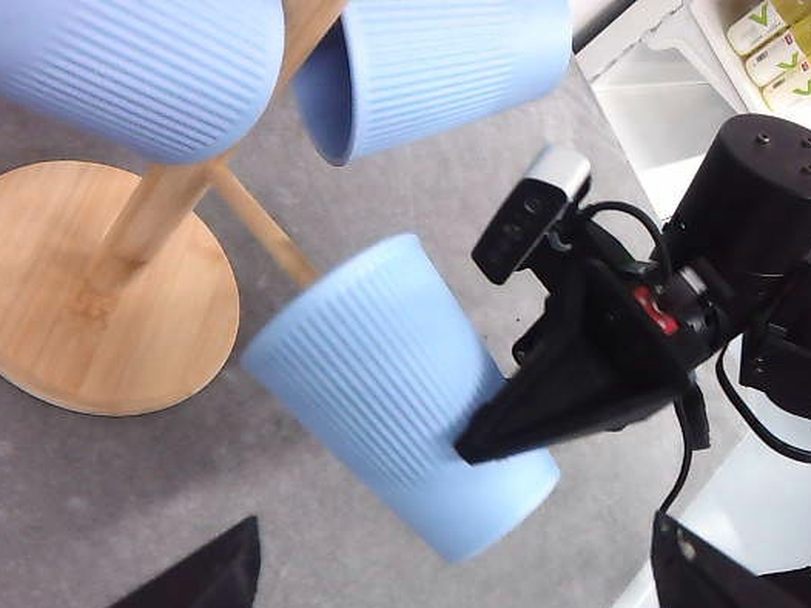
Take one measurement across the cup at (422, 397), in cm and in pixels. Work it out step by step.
Real size: about 6.5 cm
Edge pixels: (343, 462), (485, 348)
Size in the image = sqrt((485 - 343)^2 + (462 - 348)^2) = 182 px
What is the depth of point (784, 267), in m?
0.286
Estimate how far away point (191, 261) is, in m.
0.428
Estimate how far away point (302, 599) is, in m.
0.410
